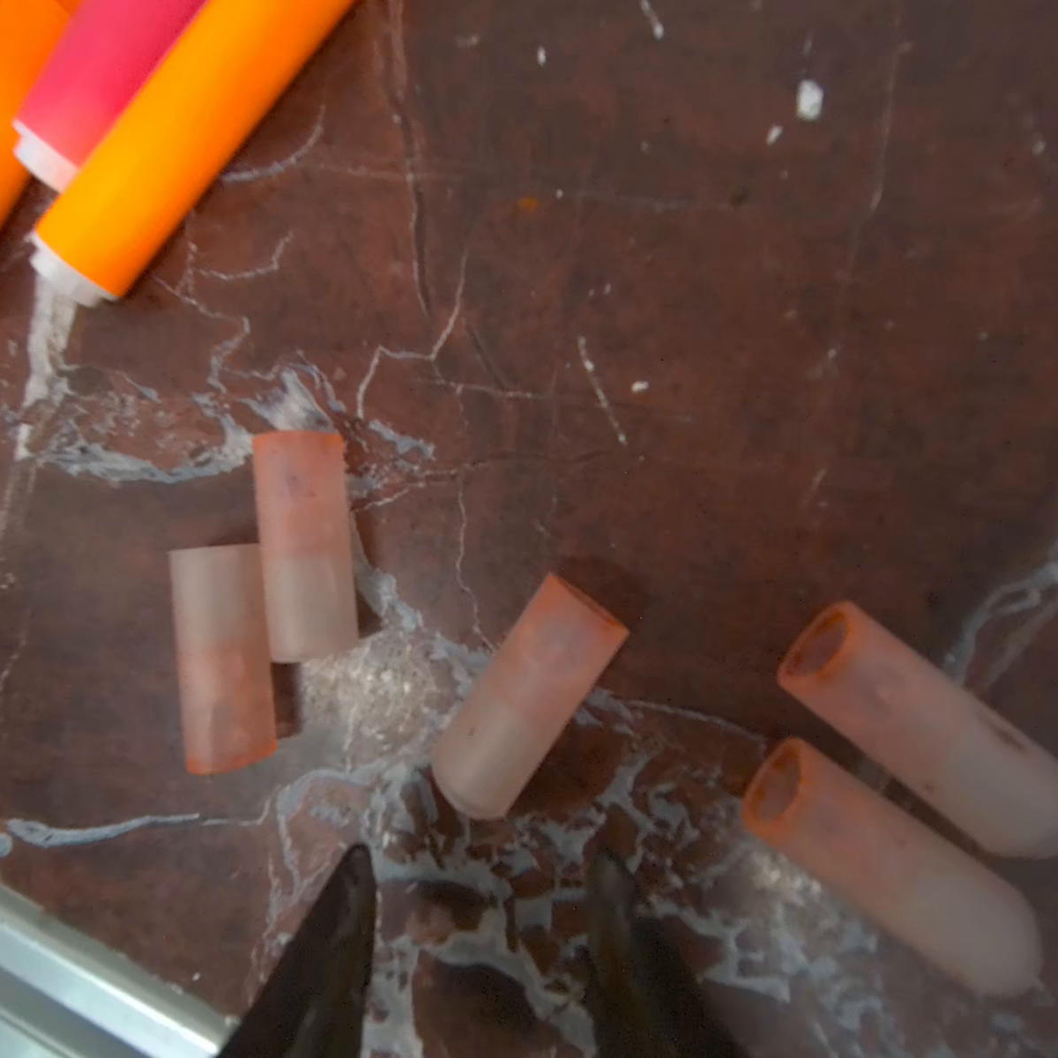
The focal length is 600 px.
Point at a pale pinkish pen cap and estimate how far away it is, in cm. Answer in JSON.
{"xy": [920, 725], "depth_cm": 8.2}
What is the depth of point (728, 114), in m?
0.10
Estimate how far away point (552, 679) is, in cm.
9.2
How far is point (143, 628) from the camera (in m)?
0.12
